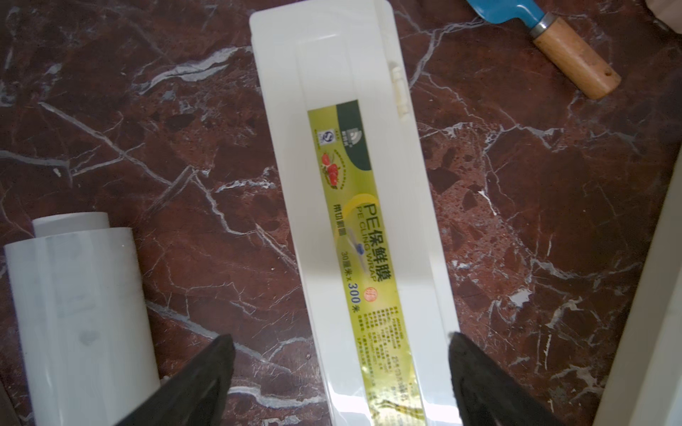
The sideways correction needed to align the end effector with the loose roll is 18.1 cm left.
